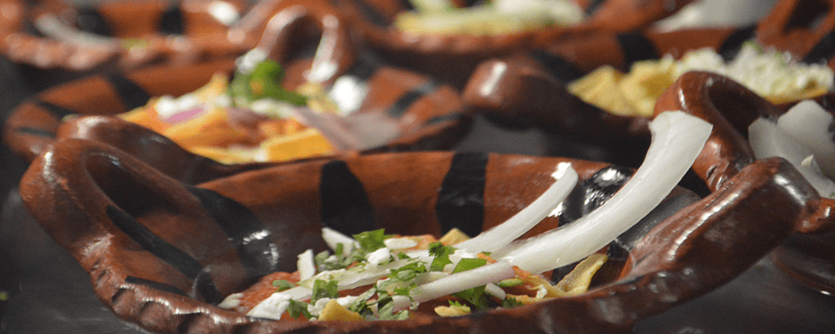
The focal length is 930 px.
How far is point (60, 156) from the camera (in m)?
0.219
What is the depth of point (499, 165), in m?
0.250
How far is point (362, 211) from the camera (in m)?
0.252
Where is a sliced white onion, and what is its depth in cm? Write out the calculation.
Position in the image: (625, 201)
Endpoints: (532, 271), (710, 125)
Size in the image = √((710 − 532)² + (271 − 125)²) = 230 px
Real size ≈ 5.3 cm
Distance from the camera = focal length × real size ÷ size in the image = 930 × 5.3 ÷ 230 = 21.4 cm
